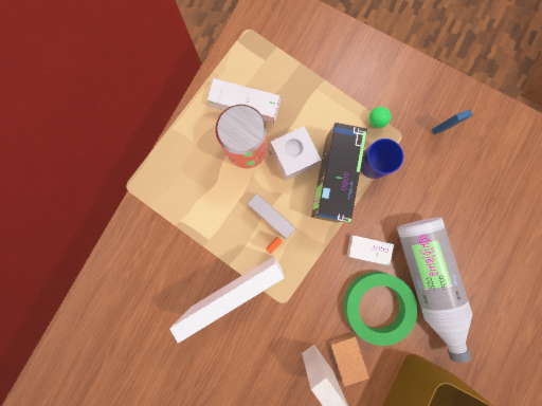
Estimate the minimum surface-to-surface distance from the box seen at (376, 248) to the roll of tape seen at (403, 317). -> 1.4 centimeters
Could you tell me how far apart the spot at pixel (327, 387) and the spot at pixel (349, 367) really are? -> 11.3 centimeters
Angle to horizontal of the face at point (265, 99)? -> 0°
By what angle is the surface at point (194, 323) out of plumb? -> 89°
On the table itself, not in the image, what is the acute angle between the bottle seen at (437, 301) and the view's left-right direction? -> 75°
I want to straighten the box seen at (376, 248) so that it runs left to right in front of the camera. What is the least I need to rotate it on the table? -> 13°
